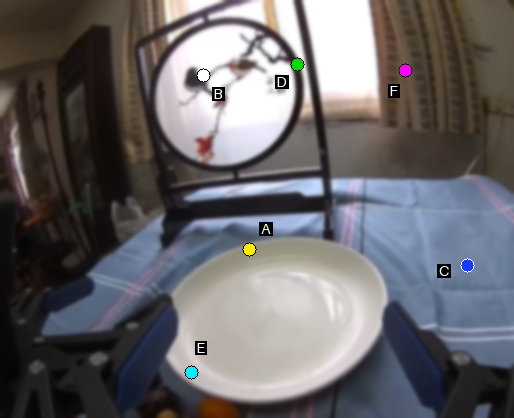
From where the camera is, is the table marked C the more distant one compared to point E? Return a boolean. True
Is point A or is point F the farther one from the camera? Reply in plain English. It's point F.
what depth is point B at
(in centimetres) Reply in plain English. It's roughly 43 centimetres from the lens.
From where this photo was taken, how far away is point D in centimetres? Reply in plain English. Somewhere near 38 centimetres.
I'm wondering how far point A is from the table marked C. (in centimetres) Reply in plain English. It's about 33 centimetres.
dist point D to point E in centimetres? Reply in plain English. Roughly 46 centimetres in a straight line.
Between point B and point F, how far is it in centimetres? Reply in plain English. Roughly 70 centimetres in a straight line.
